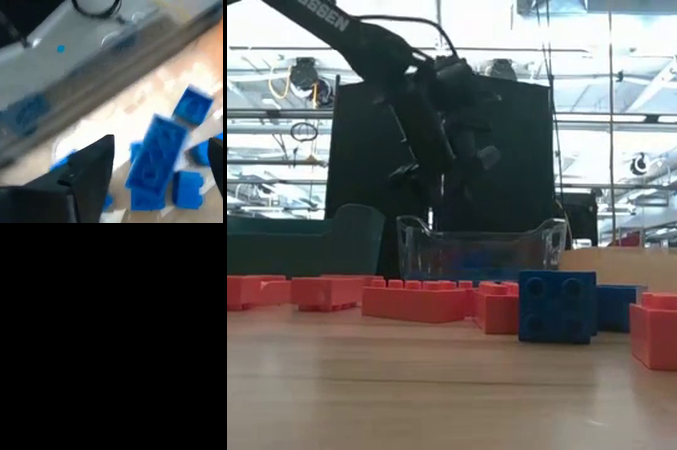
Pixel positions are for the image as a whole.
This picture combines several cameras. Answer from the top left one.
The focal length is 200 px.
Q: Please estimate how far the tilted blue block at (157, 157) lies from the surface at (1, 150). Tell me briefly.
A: It's about 15.4 centimetres.
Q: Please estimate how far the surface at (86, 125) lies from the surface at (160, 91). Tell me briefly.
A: It's about 9.2 centimetres.
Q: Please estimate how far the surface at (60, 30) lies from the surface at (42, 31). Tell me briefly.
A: It's about 10.3 centimetres.
